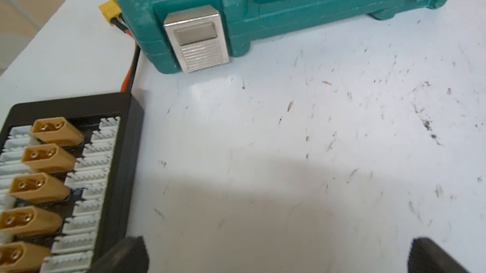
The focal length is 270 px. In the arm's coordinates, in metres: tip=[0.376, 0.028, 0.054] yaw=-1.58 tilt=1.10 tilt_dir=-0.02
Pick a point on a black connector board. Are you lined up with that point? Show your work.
Black connector board: at (107, 117)
Where the gripper would land if it went straight down: (276, 268)
Gap right in the image: about -0.096 m
Gap up in the image: about 0.068 m
Image right, in the arm's axes = (cos(yaw), sin(yaw)) = (cos(-1.58), sin(-1.58)) = (-0.009, -1.000)
Image up, in the arm's axes = (-sin(yaw), cos(yaw)) = (1.000, -0.009)
Move = gap right * image right + gap up * image up = -0.096 * (-0.009, -1.000) + 0.068 * (1.000, -0.009) = (0.069, 0.095) m
Goal = tip + move = (0.376, 0.028) + (0.069, 0.095) = (0.445, 0.123) m
Distance to move = sqrt(0.069^2 + 0.095^2) = 0.117 m
Lined up (within 0.02 m)? 0.117 >= 0.02, so no
